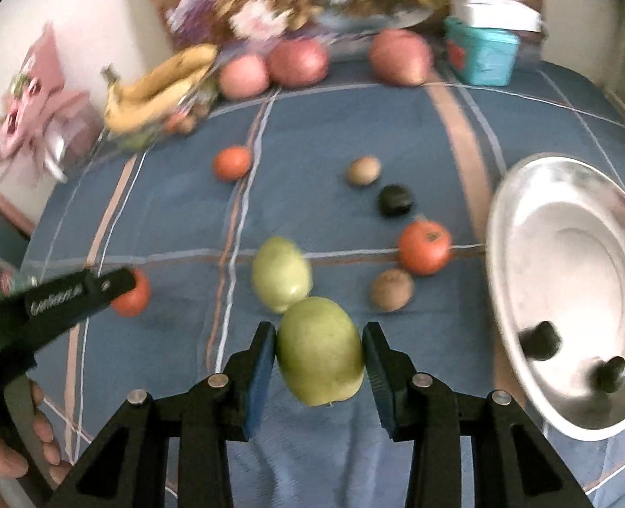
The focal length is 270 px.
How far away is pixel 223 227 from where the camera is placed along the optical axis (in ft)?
0.747

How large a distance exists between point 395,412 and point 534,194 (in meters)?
0.211

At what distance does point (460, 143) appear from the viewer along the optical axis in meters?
0.207

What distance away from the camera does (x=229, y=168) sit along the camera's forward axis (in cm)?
23.3

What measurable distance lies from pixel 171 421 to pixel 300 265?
12.0cm

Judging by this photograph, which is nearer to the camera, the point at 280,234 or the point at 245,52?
the point at 280,234

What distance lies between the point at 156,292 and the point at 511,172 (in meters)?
0.311

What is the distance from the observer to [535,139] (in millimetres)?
193

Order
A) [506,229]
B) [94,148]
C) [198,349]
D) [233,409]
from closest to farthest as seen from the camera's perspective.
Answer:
[233,409] < [506,229] < [198,349] < [94,148]

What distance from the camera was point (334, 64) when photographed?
322 mm

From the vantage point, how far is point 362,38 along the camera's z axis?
0.289m

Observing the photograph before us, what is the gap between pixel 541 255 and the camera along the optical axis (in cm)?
15.5

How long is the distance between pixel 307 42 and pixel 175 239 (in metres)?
0.282

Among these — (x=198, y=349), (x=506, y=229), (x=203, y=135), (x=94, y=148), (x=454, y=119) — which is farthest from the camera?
(x=94, y=148)

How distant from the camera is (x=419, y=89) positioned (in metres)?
0.256

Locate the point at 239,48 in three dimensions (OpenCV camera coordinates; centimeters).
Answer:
(-10.8, -30.5, 30.9)

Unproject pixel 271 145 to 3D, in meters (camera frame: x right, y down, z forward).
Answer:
(-0.042, -0.110, 0.259)

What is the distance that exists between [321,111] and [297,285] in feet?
0.669

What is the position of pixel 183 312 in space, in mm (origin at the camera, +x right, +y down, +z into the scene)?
(-105, 47, 201)

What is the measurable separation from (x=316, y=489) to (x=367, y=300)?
0.133m

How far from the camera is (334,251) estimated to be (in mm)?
195

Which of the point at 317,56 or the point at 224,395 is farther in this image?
the point at 317,56
